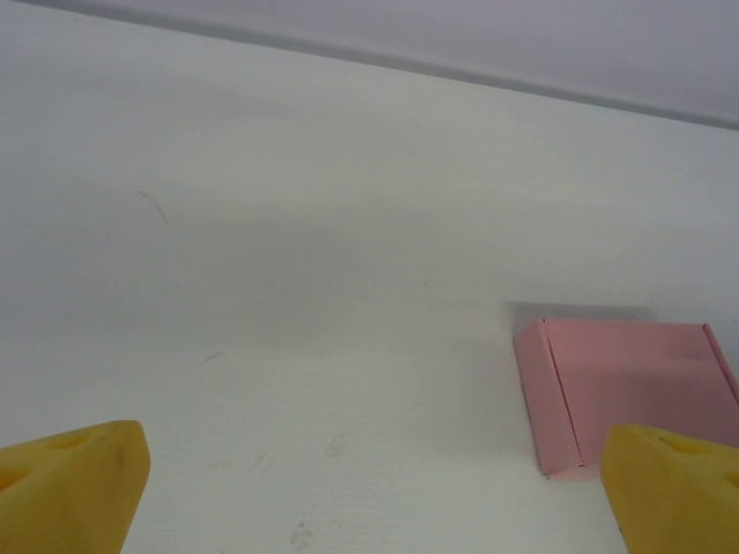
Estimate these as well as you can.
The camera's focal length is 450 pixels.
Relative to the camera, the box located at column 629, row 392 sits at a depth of 29.1 centimeters.
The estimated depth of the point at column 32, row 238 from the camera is 31.5 centimeters.
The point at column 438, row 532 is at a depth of 28.2 centimeters.
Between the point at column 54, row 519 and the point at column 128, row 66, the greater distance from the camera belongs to the point at column 128, row 66.
